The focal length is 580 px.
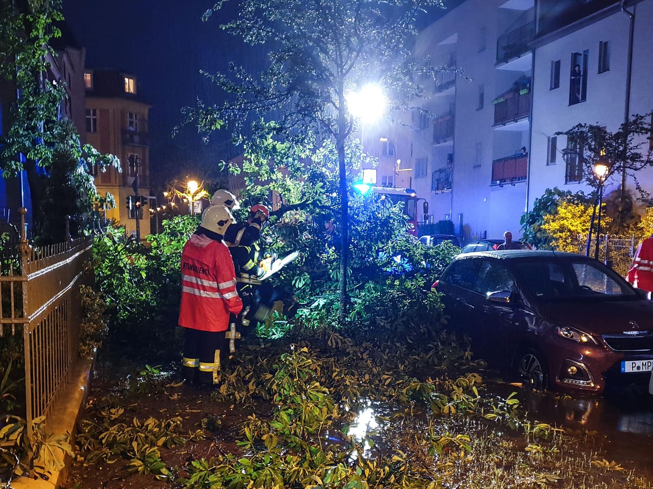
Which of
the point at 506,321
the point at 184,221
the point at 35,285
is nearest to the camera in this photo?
the point at 35,285

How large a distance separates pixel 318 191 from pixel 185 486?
478cm

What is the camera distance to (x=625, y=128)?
17431 millimetres

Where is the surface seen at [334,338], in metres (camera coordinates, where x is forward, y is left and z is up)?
(6.83, -0.10, -1.12)

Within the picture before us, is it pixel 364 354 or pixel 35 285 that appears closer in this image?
pixel 35 285

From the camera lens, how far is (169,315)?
26.7ft

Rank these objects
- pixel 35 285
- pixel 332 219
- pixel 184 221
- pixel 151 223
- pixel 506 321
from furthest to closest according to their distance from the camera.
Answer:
1. pixel 151 223
2. pixel 184 221
3. pixel 332 219
4. pixel 506 321
5. pixel 35 285

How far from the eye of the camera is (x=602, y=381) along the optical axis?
216 inches

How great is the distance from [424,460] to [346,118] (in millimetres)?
4898

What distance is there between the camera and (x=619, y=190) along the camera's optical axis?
1919 cm

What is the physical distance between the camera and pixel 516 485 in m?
3.81

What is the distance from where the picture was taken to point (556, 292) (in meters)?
6.37

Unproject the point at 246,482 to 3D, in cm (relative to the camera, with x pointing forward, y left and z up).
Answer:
(371, 51, -152)

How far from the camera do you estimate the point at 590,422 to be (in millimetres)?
5071

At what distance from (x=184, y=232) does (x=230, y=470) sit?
249 inches

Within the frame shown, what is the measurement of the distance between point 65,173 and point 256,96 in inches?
181

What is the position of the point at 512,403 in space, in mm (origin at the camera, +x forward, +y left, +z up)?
(5269, -1729, -1485)

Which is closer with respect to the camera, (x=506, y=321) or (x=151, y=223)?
(x=506, y=321)

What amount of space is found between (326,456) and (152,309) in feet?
16.1

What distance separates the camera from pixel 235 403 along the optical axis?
5.53m

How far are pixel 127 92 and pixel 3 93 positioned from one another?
129ft

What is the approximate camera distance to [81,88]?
1472 inches
